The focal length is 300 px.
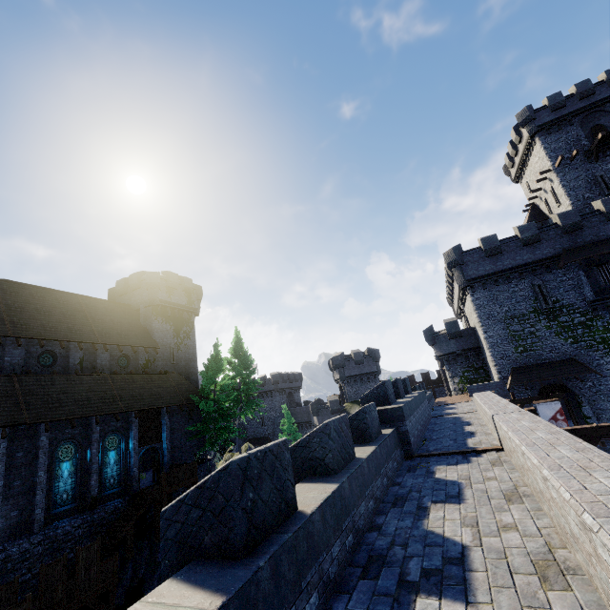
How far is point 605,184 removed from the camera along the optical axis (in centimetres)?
3025

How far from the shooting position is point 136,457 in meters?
23.2

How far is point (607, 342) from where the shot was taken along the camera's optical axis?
78.6 ft

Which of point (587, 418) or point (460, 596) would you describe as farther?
point (587, 418)

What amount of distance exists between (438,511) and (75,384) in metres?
25.2

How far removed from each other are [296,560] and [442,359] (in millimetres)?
35066

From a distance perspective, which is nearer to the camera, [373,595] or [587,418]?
[373,595]

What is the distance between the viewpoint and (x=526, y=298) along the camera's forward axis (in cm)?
2677

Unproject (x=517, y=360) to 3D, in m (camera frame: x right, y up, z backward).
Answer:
(18.23, -4.79, -26.22)

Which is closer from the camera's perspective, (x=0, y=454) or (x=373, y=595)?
(x=373, y=595)

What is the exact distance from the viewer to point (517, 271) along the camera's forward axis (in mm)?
27250

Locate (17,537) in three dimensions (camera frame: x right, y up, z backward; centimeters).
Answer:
(-1571, -1269, -1667)

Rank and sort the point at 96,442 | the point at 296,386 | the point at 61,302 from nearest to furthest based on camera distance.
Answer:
the point at 96,442 → the point at 61,302 → the point at 296,386

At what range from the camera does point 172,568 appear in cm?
357

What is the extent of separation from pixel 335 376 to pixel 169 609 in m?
45.4

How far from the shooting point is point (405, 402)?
12.0m

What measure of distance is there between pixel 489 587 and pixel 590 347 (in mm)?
29096

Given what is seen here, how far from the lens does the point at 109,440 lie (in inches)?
877

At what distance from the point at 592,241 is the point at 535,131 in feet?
54.1

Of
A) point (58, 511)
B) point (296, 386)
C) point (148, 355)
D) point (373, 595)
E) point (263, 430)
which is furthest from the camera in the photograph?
point (296, 386)

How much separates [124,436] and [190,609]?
998 inches

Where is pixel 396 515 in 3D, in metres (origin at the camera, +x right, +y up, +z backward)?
(1.84, -4.25, -6.17)

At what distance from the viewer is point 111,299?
3488 cm
